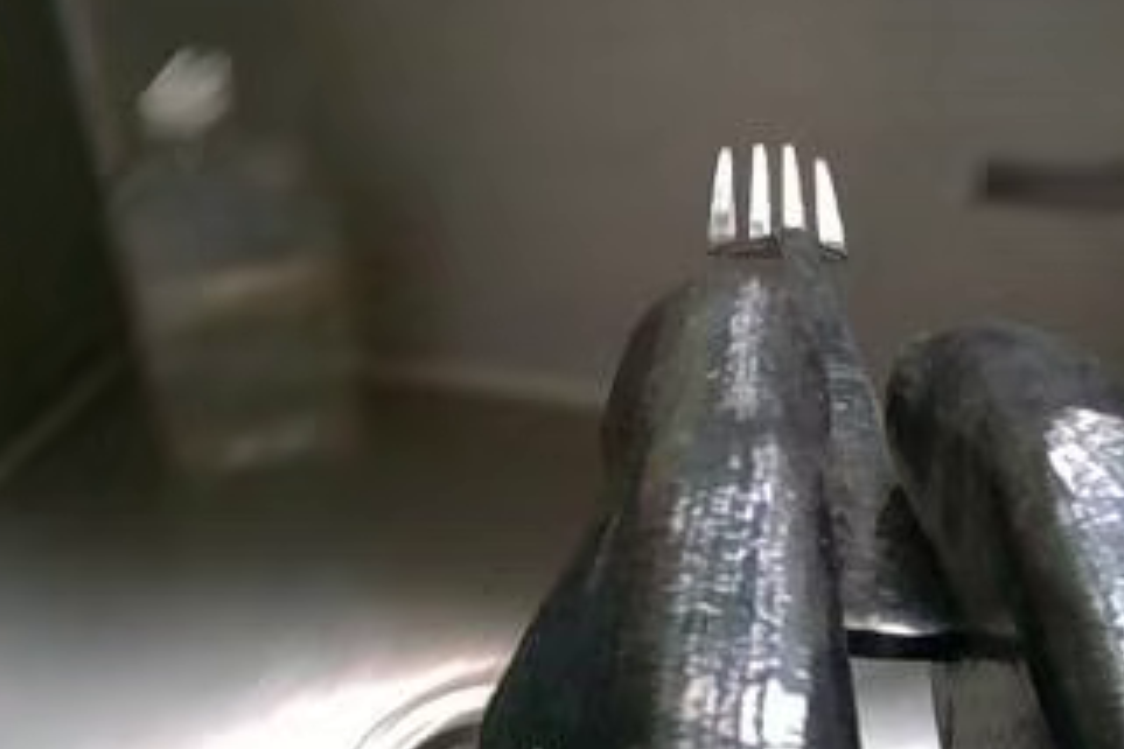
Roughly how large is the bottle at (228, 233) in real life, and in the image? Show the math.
True span: about 16.5 cm
Edges: (197, 51), (268, 462)
Apparent span = sqrt((268 - 197)^2 + (462 - 51)^2) = 417 px
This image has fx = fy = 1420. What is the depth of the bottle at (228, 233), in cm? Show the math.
Distance = focal length * true span / apparent span = 1420 * 16.5 / 417 = 56.2 cm
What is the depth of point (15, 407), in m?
0.560
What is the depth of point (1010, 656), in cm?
6.6
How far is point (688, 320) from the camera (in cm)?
8.6
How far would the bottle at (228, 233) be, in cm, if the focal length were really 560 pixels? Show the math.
Distance = focal length * true span / apparent span = 560 * 16.5 / 417 = 22.2 cm
